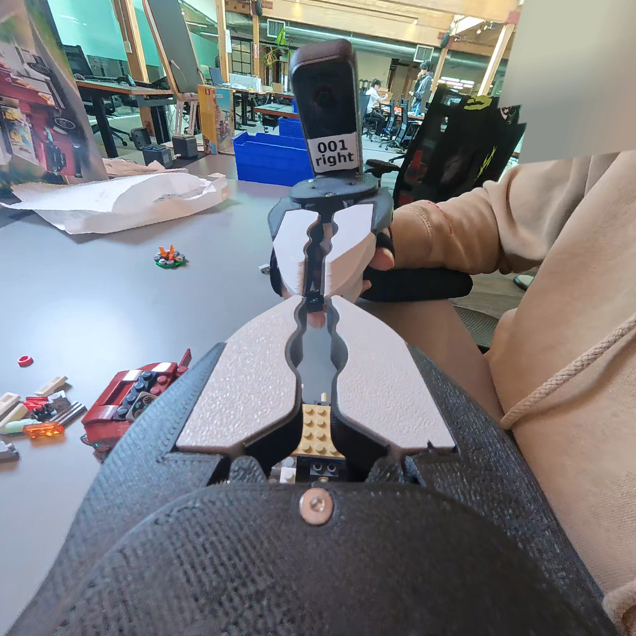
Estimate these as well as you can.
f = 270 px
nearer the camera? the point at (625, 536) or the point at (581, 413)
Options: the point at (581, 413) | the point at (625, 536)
the point at (625, 536)
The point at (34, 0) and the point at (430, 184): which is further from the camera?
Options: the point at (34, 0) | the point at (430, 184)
the point at (430, 184)
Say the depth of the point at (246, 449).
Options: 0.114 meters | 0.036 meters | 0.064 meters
0.064 meters
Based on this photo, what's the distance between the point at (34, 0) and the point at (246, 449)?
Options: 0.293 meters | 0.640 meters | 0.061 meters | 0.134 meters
0.640 meters
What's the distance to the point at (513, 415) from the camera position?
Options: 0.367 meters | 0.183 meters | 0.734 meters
0.183 meters
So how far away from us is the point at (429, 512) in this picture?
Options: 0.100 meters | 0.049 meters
0.049 meters
